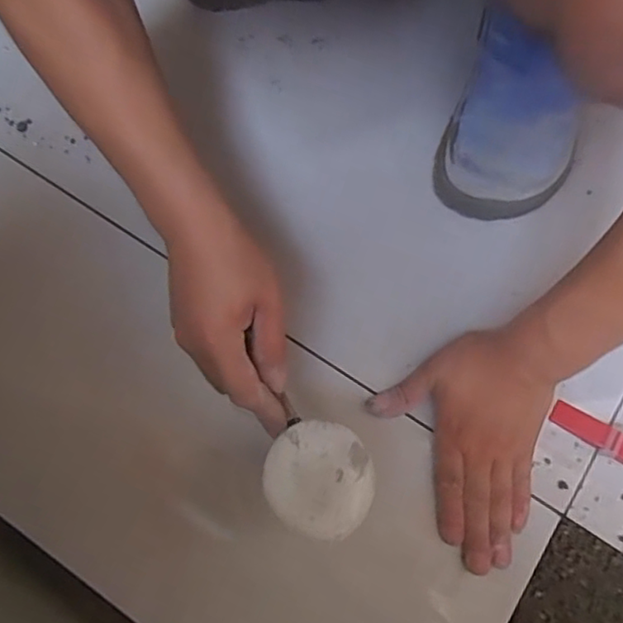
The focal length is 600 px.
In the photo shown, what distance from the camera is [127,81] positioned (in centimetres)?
37.1

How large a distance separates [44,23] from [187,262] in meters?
0.17

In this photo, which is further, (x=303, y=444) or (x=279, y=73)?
(x=279, y=73)

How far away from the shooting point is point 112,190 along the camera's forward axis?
0.57 m

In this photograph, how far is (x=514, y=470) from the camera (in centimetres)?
48.5

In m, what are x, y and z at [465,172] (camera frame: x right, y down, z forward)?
(0.131, -0.121, 0.517)

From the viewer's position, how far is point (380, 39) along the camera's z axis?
595mm

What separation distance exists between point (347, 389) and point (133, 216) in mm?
271

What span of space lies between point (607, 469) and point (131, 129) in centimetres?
45.0

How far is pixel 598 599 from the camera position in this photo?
0.49 meters

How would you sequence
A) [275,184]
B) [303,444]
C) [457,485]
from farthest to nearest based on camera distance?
1. [275,184]
2. [457,485]
3. [303,444]

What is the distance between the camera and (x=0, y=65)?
0.57 metres

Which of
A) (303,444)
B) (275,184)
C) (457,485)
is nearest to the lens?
(303,444)

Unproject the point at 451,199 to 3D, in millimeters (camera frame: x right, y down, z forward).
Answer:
(124, -102, 540)

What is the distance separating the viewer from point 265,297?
38.8 centimetres

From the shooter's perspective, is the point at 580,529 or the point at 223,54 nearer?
the point at 580,529

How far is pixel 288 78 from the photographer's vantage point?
0.59m

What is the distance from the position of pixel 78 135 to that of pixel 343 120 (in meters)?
0.26

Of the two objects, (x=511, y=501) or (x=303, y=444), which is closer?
(x=303, y=444)

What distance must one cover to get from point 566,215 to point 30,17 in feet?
1.53

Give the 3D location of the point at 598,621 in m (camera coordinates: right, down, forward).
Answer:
(0.220, 0.238, 0.484)

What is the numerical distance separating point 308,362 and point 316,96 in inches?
10.48

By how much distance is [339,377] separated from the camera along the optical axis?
51.7 cm
